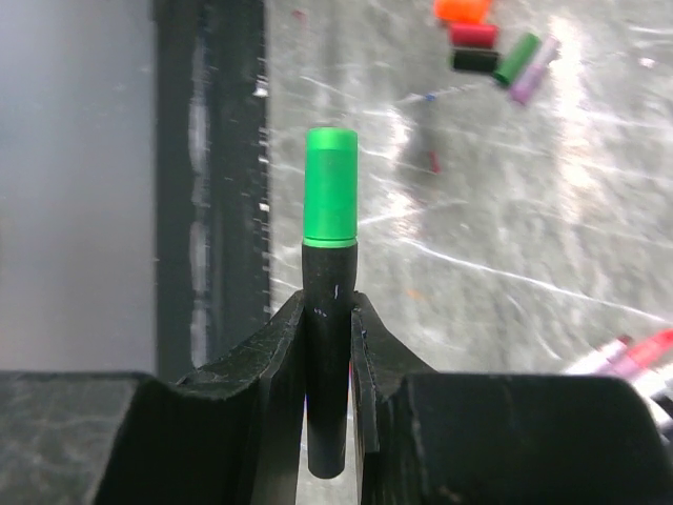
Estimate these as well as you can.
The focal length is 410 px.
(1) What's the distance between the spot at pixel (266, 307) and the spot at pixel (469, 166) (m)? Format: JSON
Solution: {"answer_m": 0.179}
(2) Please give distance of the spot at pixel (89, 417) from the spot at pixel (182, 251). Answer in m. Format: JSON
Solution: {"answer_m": 0.341}
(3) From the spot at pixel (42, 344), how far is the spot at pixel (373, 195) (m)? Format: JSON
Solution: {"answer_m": 0.376}
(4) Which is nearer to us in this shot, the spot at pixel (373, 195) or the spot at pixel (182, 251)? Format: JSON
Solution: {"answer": "spot at pixel (373, 195)"}
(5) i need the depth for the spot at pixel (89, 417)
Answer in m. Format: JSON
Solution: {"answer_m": 0.032}
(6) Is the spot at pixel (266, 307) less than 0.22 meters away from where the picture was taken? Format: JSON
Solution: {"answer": false}
